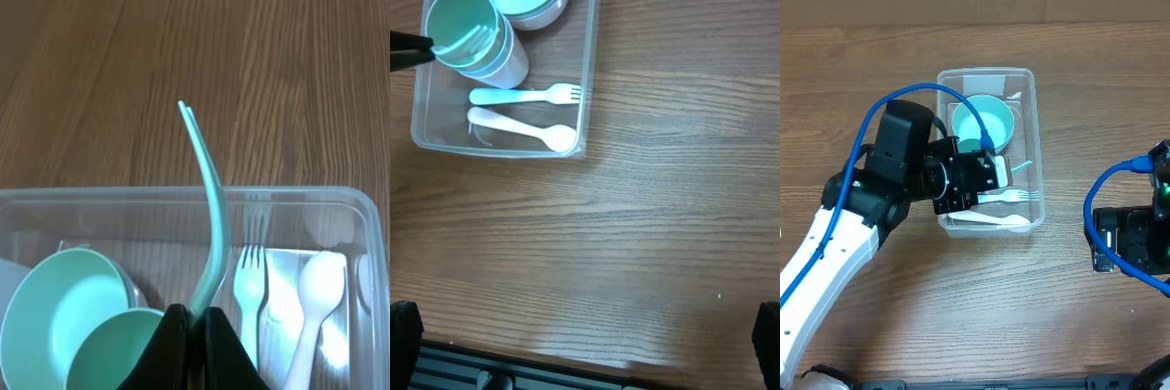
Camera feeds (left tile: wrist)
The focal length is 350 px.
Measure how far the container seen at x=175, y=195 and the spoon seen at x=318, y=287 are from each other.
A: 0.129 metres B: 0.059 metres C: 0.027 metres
A: 0.129 metres
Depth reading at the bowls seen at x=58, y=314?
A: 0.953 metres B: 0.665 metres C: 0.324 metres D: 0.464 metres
C: 0.324 metres
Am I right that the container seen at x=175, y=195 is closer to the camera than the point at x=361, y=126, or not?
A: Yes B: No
A: Yes
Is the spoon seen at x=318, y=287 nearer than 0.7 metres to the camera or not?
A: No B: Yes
B: Yes
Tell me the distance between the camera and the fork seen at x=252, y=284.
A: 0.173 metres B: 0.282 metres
B: 0.282 metres
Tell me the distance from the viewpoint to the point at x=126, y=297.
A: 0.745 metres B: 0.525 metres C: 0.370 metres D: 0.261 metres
D: 0.261 metres
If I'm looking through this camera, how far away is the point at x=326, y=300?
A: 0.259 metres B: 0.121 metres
A: 0.259 metres
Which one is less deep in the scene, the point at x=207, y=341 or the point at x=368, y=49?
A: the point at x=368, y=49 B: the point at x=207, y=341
B: the point at x=207, y=341
